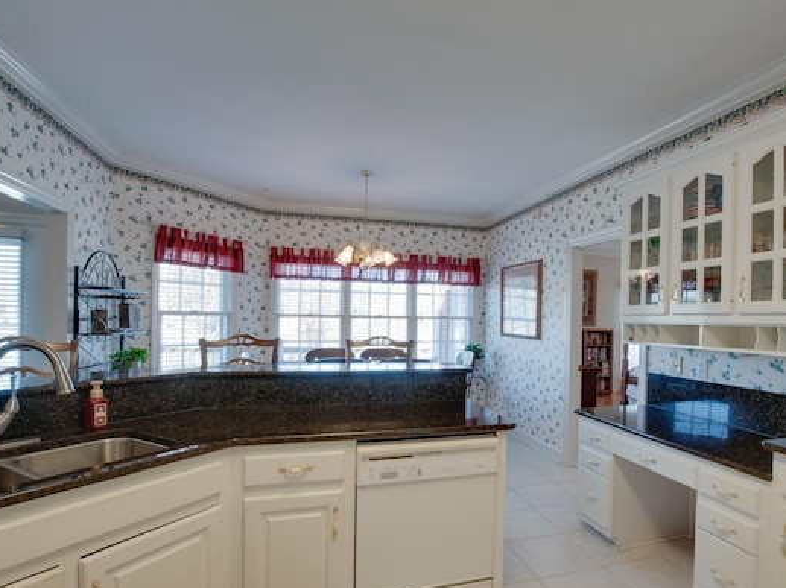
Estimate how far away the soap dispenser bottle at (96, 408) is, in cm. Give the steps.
Edge pixels: (96, 380), (96, 430)
Physical size ≈ 20.3 cm
Size in the image = 430 - 380 = 50 px
Focal length ≈ 450 px
Distance from the camera = focal length × physical size / size in the image = 450 × 20.3 / 50 = 182.7 cm
